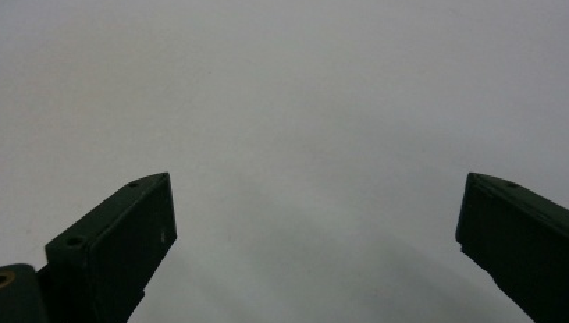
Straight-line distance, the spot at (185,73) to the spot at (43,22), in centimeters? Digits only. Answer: 14.3
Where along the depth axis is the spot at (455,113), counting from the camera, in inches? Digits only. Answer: 6.4
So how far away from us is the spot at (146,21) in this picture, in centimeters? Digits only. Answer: 23.1
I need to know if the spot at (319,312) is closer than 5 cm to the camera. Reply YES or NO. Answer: NO.
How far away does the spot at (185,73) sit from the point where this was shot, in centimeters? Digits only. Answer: 19.3
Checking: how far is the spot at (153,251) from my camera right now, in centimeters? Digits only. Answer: 8.1
